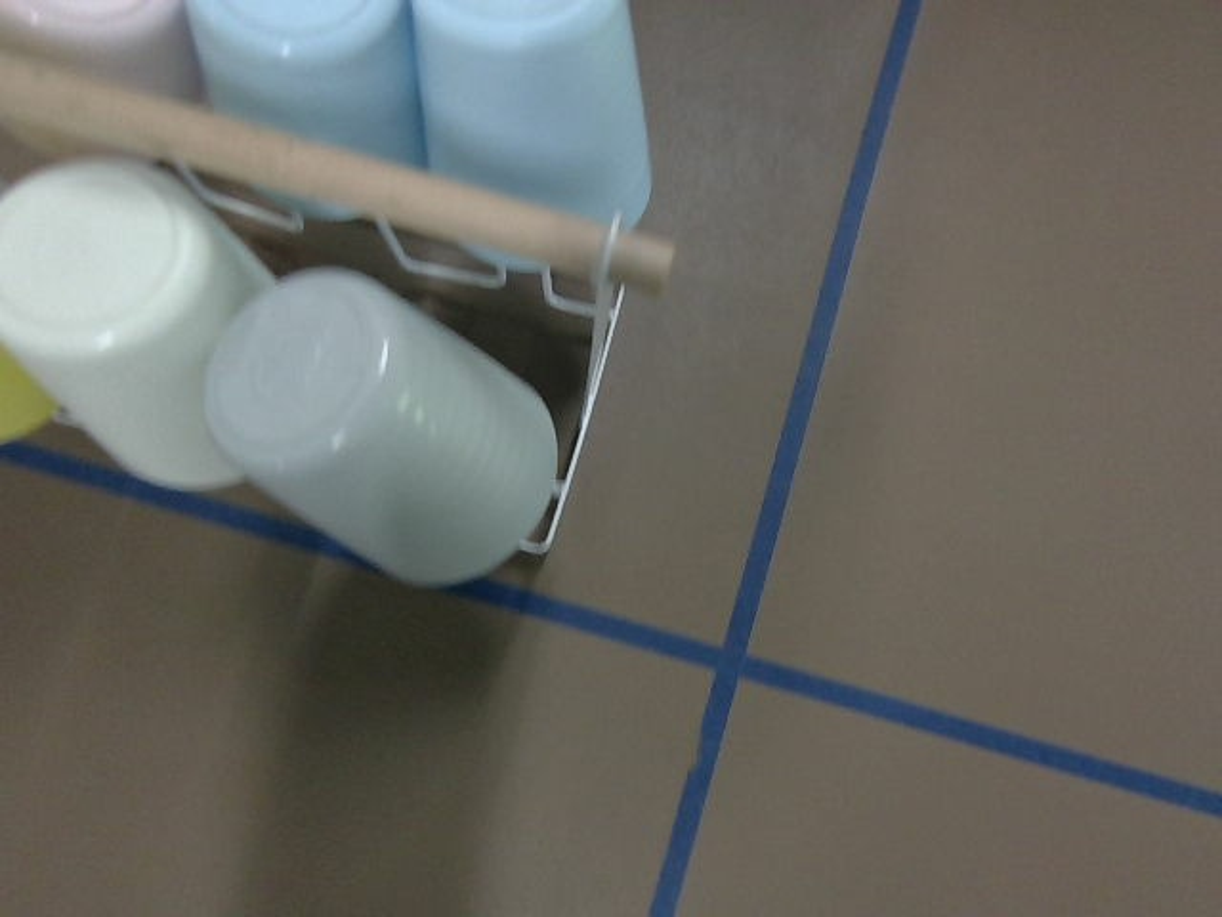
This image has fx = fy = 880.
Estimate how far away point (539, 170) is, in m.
0.263
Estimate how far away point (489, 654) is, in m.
0.357
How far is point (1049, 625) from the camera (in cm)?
37.4
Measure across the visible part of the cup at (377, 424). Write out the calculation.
Actual size: about 10.1 cm
Opposite edges: (229, 327), (533, 526)
Apparent size = sqrt((533 - 229)^2 + (526 - 327)^2) = 363 px
